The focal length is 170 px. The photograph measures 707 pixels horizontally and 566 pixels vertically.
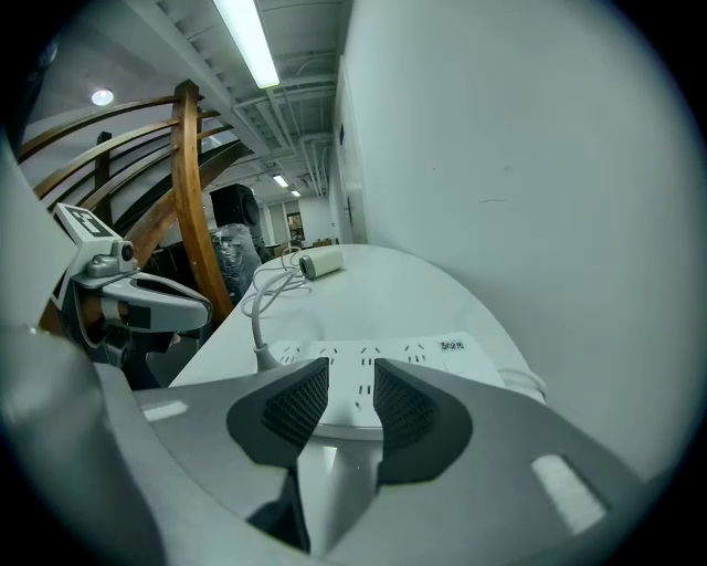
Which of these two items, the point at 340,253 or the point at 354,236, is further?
the point at 354,236

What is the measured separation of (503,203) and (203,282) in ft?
5.24

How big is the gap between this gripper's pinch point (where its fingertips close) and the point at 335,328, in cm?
14.2

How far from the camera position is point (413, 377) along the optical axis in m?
0.08

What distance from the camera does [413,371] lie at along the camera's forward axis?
8.6cm

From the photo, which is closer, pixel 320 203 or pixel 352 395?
pixel 352 395

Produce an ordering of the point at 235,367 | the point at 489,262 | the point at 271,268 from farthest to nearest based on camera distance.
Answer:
the point at 271,268, the point at 489,262, the point at 235,367

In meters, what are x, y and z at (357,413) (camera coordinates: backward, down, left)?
(-0.104, 0.098, -0.003)

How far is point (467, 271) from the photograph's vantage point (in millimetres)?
314

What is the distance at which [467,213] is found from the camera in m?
0.28

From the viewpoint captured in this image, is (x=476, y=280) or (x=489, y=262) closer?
(x=489, y=262)

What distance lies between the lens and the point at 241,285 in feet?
4.83

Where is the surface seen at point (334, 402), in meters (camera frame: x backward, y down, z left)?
(-0.114, 0.096, 0.015)

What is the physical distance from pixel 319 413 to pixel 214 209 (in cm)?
282.4

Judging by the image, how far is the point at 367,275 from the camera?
0.43 metres

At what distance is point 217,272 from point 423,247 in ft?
4.47

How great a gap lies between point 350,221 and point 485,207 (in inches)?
64.52

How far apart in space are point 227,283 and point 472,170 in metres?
1.86

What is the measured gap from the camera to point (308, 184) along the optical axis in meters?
3.31

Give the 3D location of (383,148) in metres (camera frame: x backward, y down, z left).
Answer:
(-0.568, -0.525, -0.120)

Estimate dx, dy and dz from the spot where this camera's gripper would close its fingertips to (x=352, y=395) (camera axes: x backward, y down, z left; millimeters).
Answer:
(-12, 39, -6)

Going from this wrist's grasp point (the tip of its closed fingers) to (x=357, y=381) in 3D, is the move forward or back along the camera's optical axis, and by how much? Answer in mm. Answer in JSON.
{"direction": "forward", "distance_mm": 24}

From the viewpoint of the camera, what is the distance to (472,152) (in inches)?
8.74

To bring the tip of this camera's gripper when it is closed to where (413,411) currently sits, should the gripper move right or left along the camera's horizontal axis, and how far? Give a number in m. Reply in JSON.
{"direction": "right", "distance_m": 0.037}

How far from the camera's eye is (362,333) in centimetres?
22.9

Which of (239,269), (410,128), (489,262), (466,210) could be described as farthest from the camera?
(239,269)

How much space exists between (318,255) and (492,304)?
417mm
